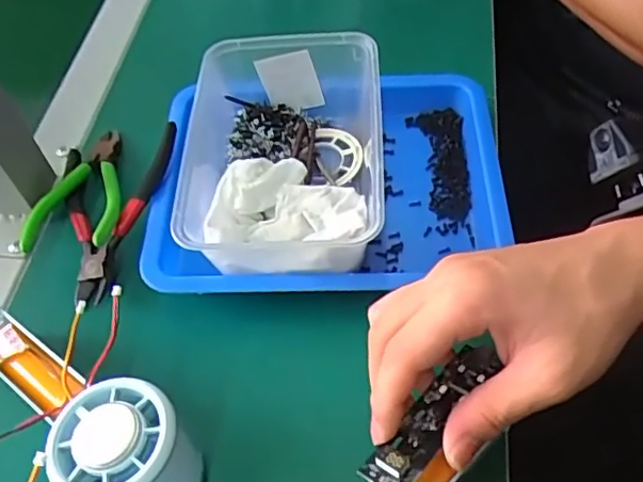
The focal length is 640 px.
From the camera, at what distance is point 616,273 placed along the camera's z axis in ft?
0.92

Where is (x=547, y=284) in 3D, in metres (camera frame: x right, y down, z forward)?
(0.096, 0.018, 0.272)

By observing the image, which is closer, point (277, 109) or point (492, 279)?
point (492, 279)

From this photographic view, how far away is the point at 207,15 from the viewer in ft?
2.37

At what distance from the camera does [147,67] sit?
0.74 meters

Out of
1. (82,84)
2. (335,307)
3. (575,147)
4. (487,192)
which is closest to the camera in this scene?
(335,307)

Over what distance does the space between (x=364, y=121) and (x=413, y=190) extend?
68mm

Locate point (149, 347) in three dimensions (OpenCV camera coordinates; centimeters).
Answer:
(-9.7, 6.0, 36.3)

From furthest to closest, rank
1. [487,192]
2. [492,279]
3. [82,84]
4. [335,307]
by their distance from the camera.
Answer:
[82,84], [487,192], [335,307], [492,279]

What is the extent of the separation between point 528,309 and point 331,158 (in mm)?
208

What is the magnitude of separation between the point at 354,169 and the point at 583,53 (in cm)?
32.3

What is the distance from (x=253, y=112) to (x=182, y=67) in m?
0.36

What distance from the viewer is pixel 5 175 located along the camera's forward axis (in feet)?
1.30

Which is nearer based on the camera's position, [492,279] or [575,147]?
[492,279]

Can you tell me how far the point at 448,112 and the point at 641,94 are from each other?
0.845ft

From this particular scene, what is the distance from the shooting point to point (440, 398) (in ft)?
1.01

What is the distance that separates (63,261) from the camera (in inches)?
16.03

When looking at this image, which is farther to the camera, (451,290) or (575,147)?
(575,147)

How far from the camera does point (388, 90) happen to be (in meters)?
0.45

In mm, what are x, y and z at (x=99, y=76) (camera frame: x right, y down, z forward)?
(-401, -298, 1157)

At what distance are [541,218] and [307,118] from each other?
372 millimetres

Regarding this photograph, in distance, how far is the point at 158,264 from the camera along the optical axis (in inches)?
14.66

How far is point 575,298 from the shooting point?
0.886ft
